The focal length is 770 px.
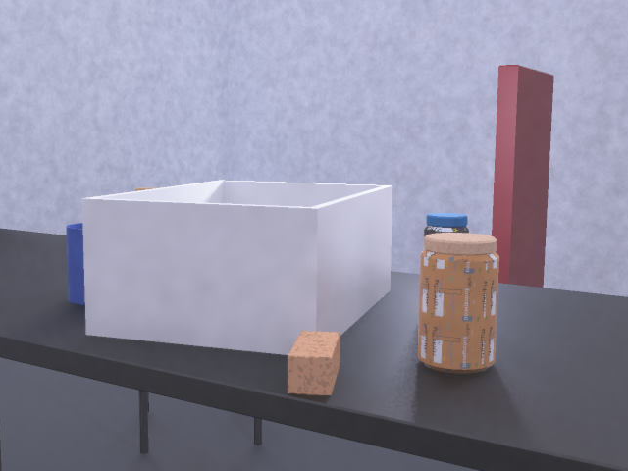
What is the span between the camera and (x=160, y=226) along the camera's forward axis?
0.914m

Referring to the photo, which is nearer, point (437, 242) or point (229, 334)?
point (437, 242)

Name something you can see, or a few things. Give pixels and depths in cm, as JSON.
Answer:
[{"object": "box", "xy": [313, 363], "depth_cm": 74.6}, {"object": "jar", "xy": [458, 302], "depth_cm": 80.7}]

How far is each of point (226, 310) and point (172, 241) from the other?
0.339ft

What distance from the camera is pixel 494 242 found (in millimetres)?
818

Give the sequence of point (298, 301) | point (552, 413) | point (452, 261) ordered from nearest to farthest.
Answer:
1. point (552, 413)
2. point (452, 261)
3. point (298, 301)

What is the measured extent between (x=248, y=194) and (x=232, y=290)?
42.0 centimetres

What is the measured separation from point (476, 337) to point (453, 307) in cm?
4.0

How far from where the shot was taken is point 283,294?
0.877 meters

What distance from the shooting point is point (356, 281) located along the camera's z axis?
103.7cm

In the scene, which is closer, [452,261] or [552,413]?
[552,413]

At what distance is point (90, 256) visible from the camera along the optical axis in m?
0.948

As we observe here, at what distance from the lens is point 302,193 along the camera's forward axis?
4.151 ft

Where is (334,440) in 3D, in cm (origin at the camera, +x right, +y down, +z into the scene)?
(7.0, 71.2, 268.6)

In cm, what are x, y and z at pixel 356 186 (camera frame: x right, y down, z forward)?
(6.8, -7.8, 123.6)

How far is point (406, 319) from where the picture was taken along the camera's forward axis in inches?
41.70

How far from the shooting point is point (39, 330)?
3.228 ft

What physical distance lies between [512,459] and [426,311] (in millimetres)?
224
